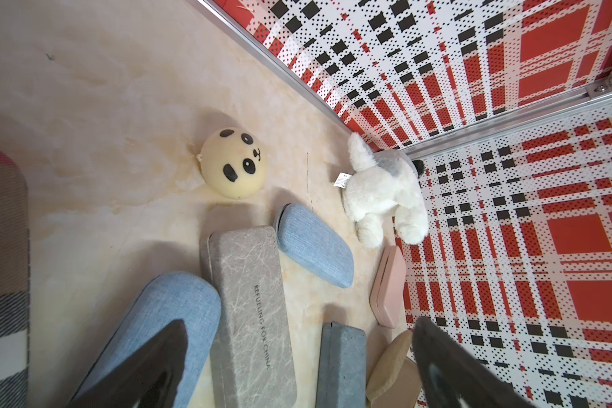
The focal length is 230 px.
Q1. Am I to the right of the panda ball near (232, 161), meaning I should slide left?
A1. yes

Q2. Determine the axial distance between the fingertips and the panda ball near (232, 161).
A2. The fingertips would draw level with the panda ball near (232, 161) after a forward move of 14.0 cm.

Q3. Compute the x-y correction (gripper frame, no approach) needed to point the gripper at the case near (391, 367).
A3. To center the case near (391, 367) on the tool axis, the gripper moves 14.5 cm to the right and 29.2 cm down.

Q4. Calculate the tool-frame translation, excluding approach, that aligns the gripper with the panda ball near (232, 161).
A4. To line the gripper up with the panda ball near (232, 161) in its own frame, it should move 6.0 cm to the left and 2.2 cm up.

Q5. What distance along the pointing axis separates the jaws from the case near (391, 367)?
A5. Along the tool axis, the case near (391, 367) sits beyond the tool tip by 14.8 cm.

